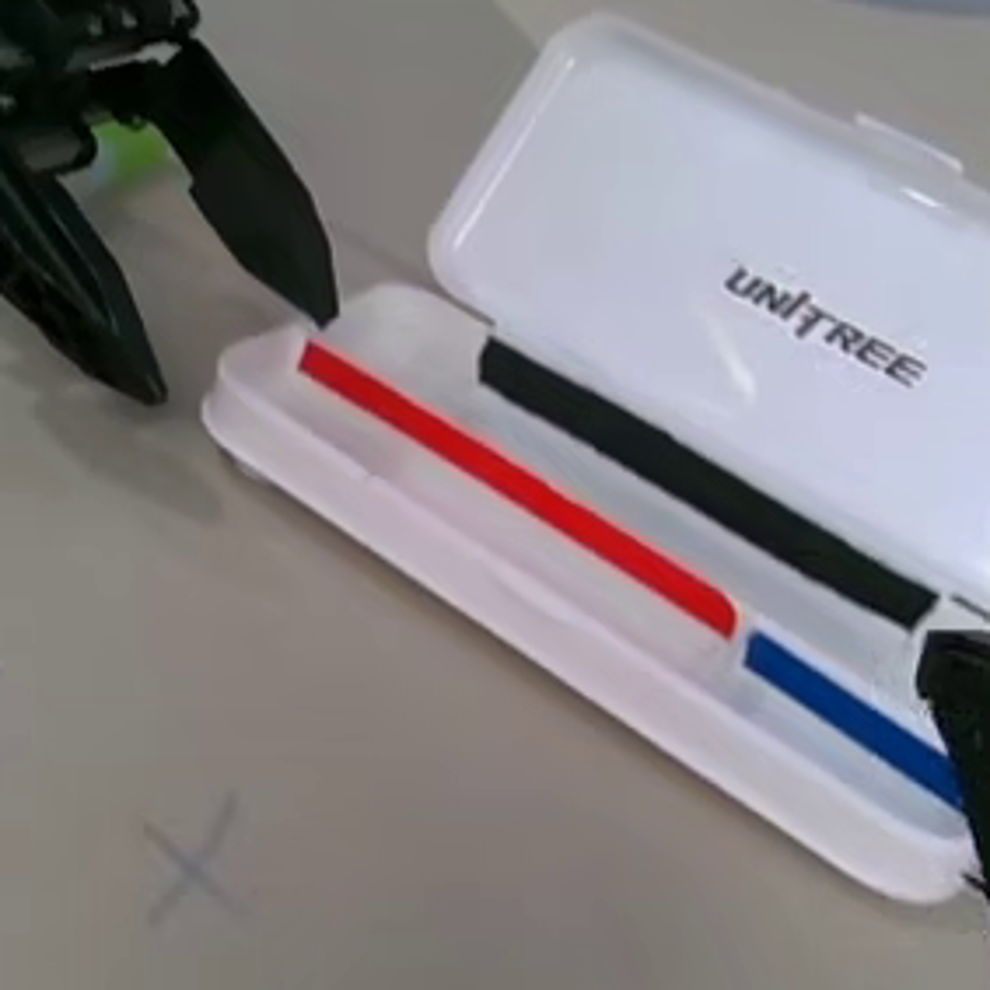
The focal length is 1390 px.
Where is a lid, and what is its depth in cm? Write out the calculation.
Location: (984, 397)
Edges: (758, 483), (938, 155)
Span in pixels = √((938 − 758)² + (483 − 155)²) = 374 px
Actual span ≈ 9.3 cm
Distance from the camera = focal length × actual span ÷ span in pixels = 1390 × 9.3 ÷ 374 = 34.6 cm
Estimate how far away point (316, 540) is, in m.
0.32
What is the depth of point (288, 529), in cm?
32.3
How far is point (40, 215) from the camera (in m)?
0.31
